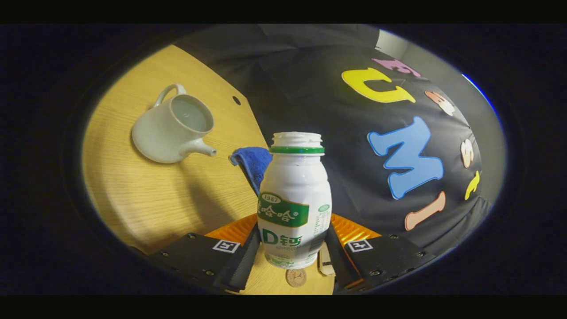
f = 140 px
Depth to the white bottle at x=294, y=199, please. About 3.4 inches.
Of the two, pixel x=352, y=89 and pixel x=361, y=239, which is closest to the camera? Should be pixel x=361, y=239.
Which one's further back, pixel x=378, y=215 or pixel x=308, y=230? Probably pixel x=378, y=215.
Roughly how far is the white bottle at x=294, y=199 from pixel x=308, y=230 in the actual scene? That's roughly 1.3 inches.
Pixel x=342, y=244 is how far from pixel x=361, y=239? It comes to 0.7 inches.
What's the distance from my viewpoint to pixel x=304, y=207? Roughly 3.4 inches from the viewpoint.
